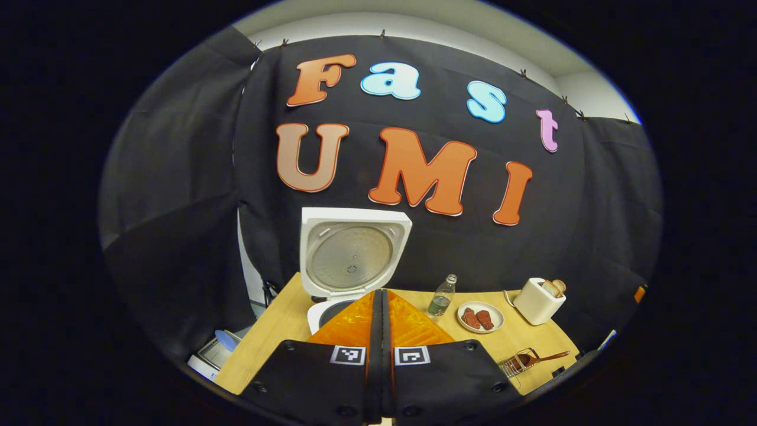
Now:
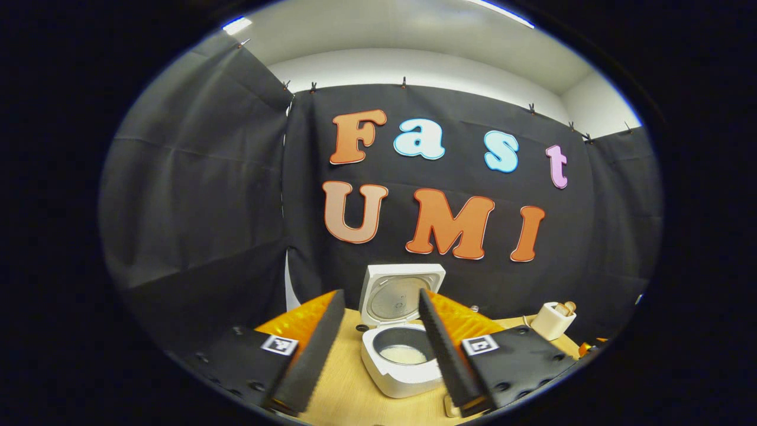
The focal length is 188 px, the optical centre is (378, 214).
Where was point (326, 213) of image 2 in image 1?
[278, 159]
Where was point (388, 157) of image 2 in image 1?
[352, 96]
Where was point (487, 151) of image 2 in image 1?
[470, 98]
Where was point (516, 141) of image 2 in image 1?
[504, 95]
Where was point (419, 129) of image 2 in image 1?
[392, 71]
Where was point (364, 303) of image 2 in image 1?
[301, 261]
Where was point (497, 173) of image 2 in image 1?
[480, 121]
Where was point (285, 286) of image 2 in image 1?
[239, 249]
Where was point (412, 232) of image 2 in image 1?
[376, 177]
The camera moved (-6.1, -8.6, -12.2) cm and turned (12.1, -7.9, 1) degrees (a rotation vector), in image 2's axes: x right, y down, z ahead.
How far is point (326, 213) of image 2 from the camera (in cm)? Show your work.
Match in image 1: (278, 159)
Lens distortion: too large to triangulate
Depth ≈ 87.0 cm
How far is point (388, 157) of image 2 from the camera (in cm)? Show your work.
Match in image 1: (352, 96)
Lens distortion: too large to triangulate
Depth ≈ 80.7 cm
